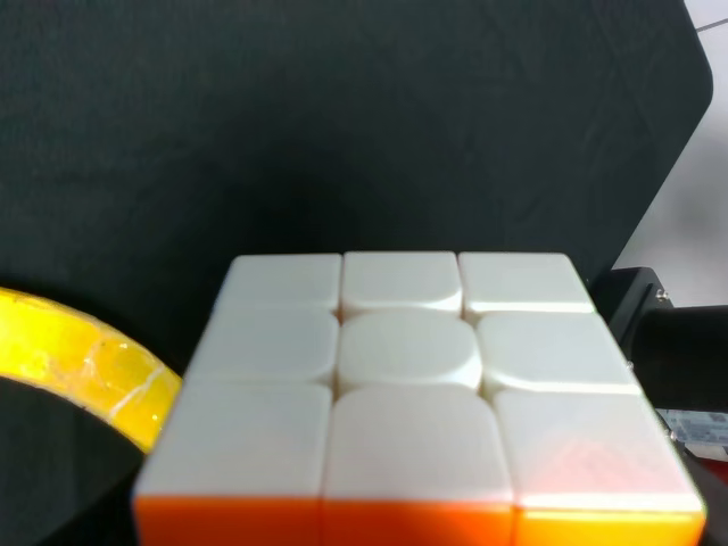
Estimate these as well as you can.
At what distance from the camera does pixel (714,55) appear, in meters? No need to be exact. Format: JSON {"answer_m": 0.66}
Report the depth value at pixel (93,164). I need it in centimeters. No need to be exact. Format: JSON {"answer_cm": 30}
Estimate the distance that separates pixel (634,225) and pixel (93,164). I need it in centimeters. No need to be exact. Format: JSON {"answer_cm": 43}
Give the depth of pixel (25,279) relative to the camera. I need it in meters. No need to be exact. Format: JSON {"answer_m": 0.28}
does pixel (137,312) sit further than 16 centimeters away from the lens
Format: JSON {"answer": true}
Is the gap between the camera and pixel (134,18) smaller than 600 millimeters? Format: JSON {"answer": true}
